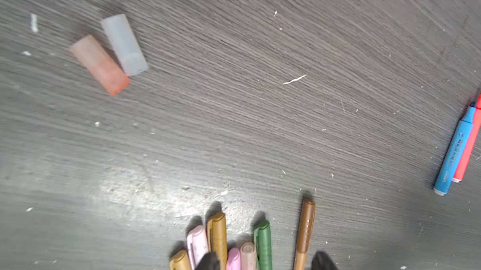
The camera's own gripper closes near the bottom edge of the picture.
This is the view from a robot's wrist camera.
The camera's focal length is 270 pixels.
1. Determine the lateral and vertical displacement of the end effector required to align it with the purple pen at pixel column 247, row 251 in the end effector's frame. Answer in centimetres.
left: 1.3 cm, down: 13.9 cm
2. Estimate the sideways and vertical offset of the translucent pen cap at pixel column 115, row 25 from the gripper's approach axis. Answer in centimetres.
left: 9.2 cm, up: 6.2 cm
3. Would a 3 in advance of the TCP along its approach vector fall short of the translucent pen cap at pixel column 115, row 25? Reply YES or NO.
YES
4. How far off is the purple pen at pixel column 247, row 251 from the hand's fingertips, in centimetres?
18.2 cm
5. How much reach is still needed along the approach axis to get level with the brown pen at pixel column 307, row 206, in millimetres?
144 mm
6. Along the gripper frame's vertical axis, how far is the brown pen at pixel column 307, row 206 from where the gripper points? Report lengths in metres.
down: 0.111 m
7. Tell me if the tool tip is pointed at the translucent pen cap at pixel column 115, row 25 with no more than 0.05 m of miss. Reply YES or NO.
NO
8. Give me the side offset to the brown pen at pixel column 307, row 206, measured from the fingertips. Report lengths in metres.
right: 0.049 m
